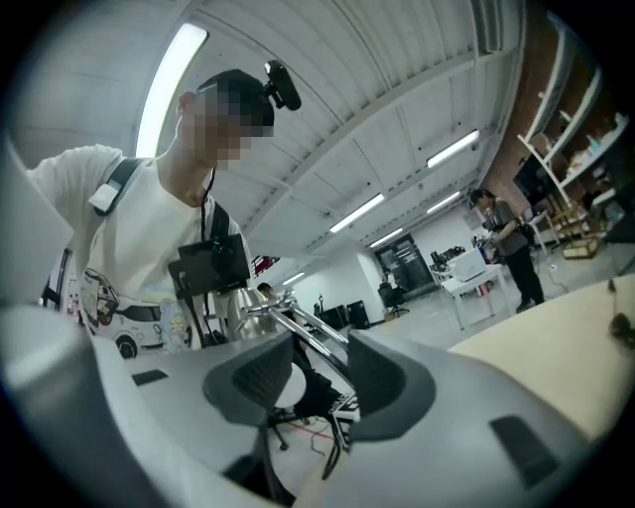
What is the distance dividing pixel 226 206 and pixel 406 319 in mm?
4443

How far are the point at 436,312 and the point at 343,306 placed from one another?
2.648 metres

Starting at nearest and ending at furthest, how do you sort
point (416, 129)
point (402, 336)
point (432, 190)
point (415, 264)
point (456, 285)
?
1. point (456, 285)
2. point (416, 129)
3. point (402, 336)
4. point (432, 190)
5. point (415, 264)

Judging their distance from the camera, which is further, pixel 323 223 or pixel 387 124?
pixel 323 223

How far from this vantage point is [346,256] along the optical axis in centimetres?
468.7

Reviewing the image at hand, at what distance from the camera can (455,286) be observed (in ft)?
4.038

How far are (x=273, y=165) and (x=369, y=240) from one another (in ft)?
13.806

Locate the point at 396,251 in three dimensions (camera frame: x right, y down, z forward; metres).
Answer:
(2.917, -0.162, 5.317)

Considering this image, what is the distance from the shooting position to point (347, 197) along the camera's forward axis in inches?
110.75

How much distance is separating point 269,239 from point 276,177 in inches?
65.41

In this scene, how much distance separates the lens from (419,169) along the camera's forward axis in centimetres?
251.2

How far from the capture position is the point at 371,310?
4.211 metres

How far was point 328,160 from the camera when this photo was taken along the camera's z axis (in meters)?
1.863

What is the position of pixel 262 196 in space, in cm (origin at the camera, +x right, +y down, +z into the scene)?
(-86.4, -89.1, 209.5)

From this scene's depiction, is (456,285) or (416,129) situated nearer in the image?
(456,285)

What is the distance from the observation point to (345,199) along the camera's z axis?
2.858 meters

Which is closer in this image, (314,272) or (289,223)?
(289,223)

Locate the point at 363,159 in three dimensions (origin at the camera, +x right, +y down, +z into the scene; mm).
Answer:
(673, -1478, 2007)

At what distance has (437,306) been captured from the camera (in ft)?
9.972

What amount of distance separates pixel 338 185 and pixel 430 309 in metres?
3.581

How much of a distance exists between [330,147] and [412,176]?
2.219 metres

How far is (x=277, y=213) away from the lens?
2.571 metres

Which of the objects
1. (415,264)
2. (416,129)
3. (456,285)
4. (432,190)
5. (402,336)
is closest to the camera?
(456,285)
